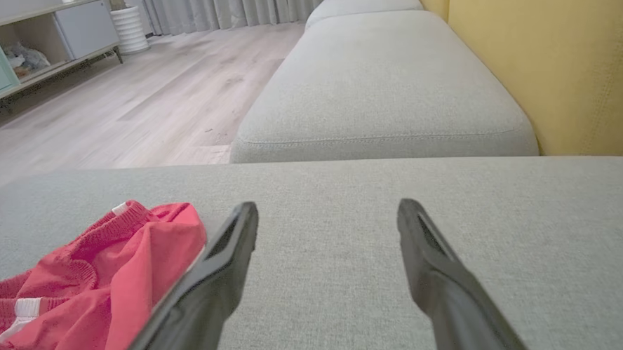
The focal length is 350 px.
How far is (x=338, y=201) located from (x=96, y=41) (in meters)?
2.984

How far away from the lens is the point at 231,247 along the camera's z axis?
0.089 m

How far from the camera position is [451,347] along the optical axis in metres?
0.068

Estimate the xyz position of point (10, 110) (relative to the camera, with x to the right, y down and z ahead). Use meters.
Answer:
(-1.884, -0.404, 2.176)

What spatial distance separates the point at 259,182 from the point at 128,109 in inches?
70.37

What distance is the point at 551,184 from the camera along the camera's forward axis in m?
0.365

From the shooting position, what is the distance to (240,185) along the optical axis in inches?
17.24

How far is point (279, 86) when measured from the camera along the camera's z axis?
2.644 feet

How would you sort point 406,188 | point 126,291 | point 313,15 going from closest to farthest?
1. point 126,291
2. point 406,188
3. point 313,15

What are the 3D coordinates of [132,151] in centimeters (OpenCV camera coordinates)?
(-74.0, -9.5, 145.9)

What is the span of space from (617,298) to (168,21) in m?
4.317

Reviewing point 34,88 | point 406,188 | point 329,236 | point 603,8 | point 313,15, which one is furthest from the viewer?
point 34,88

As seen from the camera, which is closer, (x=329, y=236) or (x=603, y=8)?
(x=329, y=236)

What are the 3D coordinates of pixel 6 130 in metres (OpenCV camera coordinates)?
(-1.686, -0.249, 1.923)

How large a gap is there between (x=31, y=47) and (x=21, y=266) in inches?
111.04

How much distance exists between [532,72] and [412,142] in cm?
28.1

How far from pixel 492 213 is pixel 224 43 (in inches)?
123.87

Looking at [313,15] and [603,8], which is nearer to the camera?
[603,8]

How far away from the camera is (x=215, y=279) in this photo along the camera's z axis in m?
0.080

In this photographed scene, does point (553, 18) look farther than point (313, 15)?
No

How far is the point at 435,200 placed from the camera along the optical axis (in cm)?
35.7

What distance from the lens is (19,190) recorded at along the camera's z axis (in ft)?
1.753

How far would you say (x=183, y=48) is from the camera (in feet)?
10.300
